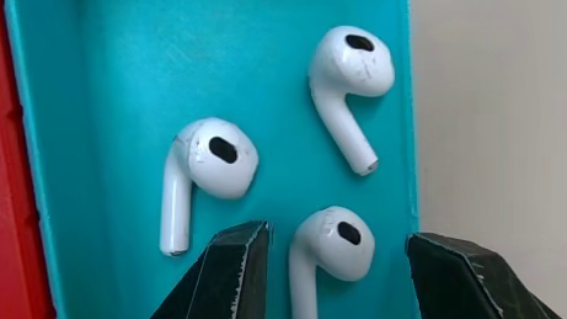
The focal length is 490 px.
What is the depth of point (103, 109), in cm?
10.2
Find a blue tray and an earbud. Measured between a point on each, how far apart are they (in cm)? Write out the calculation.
Blue tray: at (159, 24), depth ≈ 10.3 cm
Earbud: at (210, 155), depth ≈ 9.6 cm
Offset in the image plane ≈ 3.2 cm
Depth offset = 10.3 - 9.6 = 0.7 cm
Straight-line distance = √(offset in the image plane² + depth offset²) = √(3.2² + 0.7²) = 3.3 cm
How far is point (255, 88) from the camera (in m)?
0.106
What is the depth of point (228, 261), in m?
0.082
